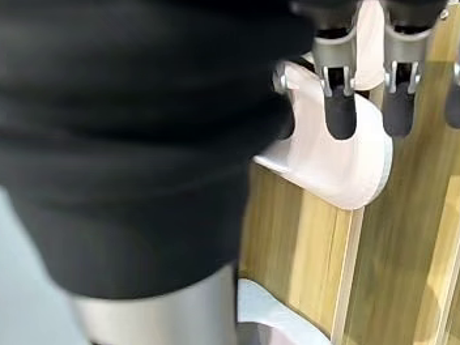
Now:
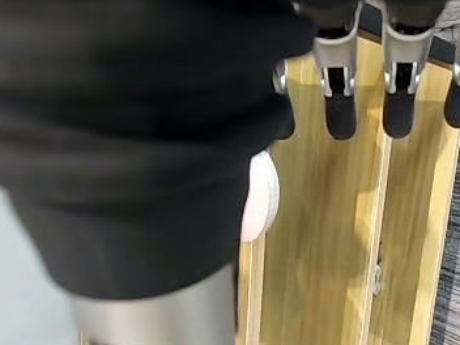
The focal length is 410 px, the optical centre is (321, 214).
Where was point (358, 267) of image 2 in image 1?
[443, 254]
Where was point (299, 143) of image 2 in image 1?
hidden
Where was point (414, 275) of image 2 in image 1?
out of view
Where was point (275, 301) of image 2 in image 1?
hidden
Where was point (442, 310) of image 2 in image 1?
out of view
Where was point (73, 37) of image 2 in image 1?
on the gripper
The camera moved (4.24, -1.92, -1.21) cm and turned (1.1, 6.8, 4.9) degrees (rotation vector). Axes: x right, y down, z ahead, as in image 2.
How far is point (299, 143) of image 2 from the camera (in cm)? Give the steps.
In image 1: hidden, so can't triangulate
Estimated depth ~ 52.7 cm
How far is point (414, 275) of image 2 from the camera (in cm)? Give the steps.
In image 1: out of view, so can't triangulate
Estimated depth ~ 66.9 cm
